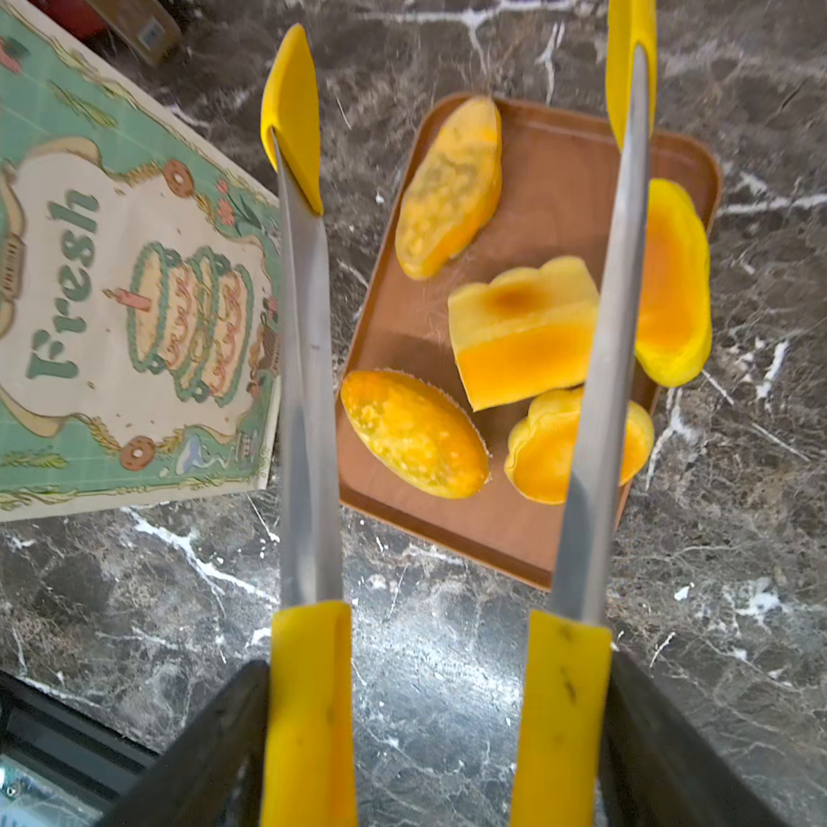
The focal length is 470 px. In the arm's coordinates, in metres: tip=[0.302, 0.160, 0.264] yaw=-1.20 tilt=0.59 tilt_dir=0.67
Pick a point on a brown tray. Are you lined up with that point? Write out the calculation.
Brown tray: pixel (559, 151)
Going straight down, the gripper lands at: (504, 523)
Gap right in the picture: about 0.043 m
Gap up in the picture: about 0.257 m
Picture right, in the arm's axes = (cos(yaw), sin(yaw)) = (cos(-1.20), sin(-1.20)) = (0.362, -0.932)
Picture up, in the arm's axes = (-sin(yaw), cos(yaw)) = (0.932, 0.362)
Move = gap right * picture right + gap up * picture up = 0.043 * (0.362, -0.932) + 0.257 * (0.932, 0.362) = (0.255, 0.053) m
Target = tip + move = (0.302, 0.160) + (0.255, 0.053) = (0.557, 0.213) m
Length of the move = sqrt(0.255^2 + 0.053^2) = 0.260 m
Lined up (within 0.02 m)? 0.260 >= 0.02, so no
